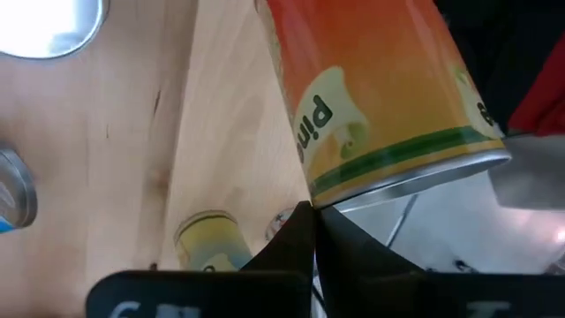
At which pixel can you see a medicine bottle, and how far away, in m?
medicine bottle not found

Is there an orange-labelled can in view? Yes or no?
yes

